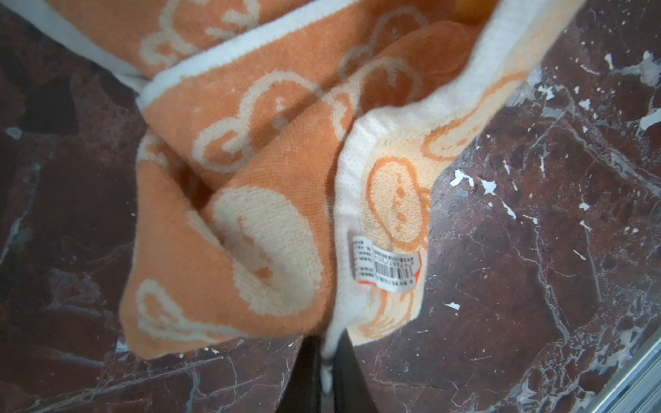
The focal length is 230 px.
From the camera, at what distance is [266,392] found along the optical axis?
0.16 meters

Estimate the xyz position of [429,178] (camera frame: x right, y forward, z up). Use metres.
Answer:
(0.050, 0.117, 0.013)

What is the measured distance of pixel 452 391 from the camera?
18.5 cm

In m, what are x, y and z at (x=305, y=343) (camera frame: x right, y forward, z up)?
(-0.008, 0.081, -0.045)

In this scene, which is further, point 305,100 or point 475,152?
point 475,152

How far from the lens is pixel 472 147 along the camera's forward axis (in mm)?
150

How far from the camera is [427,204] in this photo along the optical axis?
0.391ft

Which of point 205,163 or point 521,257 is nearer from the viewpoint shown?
point 205,163

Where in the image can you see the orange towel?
[228,200]

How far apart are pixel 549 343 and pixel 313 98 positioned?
25.7cm

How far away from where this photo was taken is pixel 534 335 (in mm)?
187

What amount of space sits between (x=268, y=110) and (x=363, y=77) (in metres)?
0.04

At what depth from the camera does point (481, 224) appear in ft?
0.53

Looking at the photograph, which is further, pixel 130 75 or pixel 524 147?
pixel 524 147

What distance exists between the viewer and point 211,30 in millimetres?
95

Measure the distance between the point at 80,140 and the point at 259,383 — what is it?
17.1 cm

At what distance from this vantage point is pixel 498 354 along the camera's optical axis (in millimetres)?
185

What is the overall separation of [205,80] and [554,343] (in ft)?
0.97
